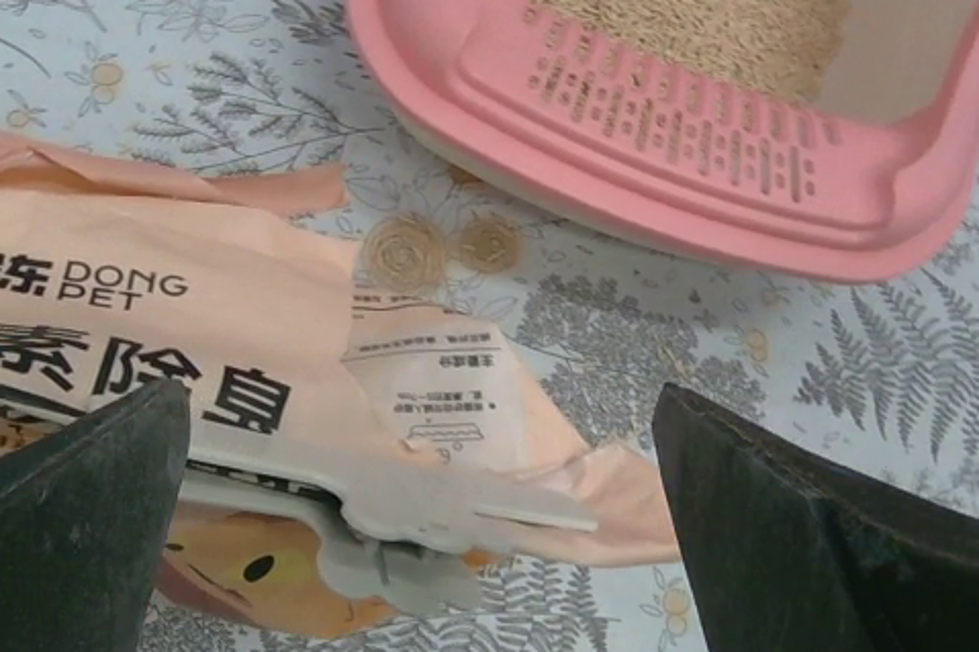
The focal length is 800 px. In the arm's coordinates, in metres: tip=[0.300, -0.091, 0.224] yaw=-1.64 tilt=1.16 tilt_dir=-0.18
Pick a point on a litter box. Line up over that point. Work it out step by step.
Litter box: at (847, 189)
Where the gripper would land: (367, 441)
Error right in the picture: about 0.193 m
Error up in the picture: about 0.107 m
Picture right, in the arm's axes = (cos(yaw), sin(yaw)) = (cos(-1.64), sin(-1.64)) = (-0.069, -0.998)
Picture up, in the arm's axes = (-sin(yaw), cos(yaw)) = (0.998, -0.069)
Move = error right * picture right + error up * picture up = 0.193 * (-0.069, -0.998) + 0.107 * (0.998, -0.069) = (0.093, -0.200) m
Target = tip + move = (0.300, -0.091) + (0.093, -0.200) = (0.393, -0.291) m
Distance to move = sqrt(0.093^2 + (-0.200)^2) = 0.221 m
Already lined up (within 0.02 m)? 0.221 >= 0.02, so no
